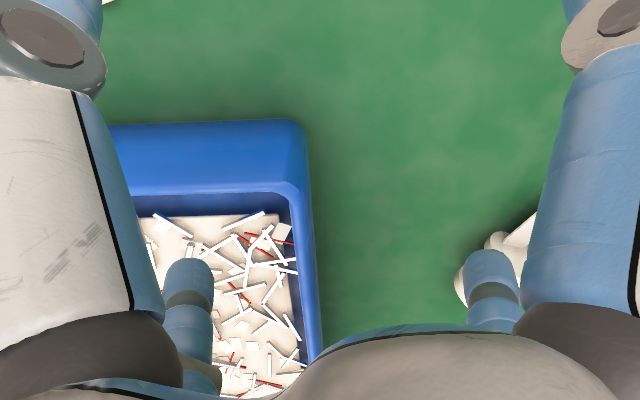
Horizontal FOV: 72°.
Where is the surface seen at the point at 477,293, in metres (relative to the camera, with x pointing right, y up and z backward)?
(0.061, -0.036, -0.171)

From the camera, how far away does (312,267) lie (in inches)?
15.23

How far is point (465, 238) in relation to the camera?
0.448 meters

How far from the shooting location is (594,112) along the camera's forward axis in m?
0.062

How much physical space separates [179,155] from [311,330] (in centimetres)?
19.5

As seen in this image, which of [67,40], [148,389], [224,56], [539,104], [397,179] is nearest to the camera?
[148,389]

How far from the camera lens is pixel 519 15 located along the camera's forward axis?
0.307 metres

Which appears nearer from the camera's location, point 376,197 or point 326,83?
point 326,83

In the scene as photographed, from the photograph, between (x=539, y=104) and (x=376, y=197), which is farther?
(x=376, y=197)

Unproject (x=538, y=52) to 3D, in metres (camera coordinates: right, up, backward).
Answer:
(0.161, 0.109, -0.324)

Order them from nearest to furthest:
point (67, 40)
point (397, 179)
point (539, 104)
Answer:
point (67, 40), point (539, 104), point (397, 179)

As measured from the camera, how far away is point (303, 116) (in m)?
0.359

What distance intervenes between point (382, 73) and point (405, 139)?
0.064 metres

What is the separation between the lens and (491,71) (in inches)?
13.12

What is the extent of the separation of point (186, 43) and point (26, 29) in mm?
272

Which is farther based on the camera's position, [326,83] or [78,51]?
[326,83]

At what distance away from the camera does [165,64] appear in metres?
0.332

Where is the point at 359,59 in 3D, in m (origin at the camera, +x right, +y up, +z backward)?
(0.030, 0.105, -0.328)

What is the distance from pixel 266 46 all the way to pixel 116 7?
0.348ft

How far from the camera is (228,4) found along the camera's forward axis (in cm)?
30.4

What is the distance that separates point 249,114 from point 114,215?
0.308m

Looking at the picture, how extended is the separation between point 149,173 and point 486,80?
0.851ft

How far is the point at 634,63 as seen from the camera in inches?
2.43
